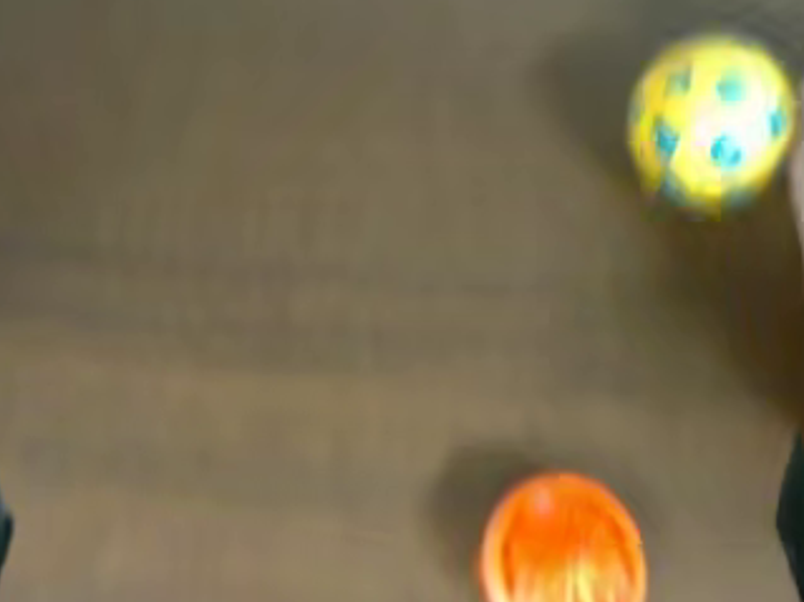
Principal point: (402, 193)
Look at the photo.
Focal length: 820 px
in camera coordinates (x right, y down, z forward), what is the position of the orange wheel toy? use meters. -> 0.052, 0.113, 0.260
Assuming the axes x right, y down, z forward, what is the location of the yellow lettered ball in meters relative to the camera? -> 0.120, -0.038, 0.313
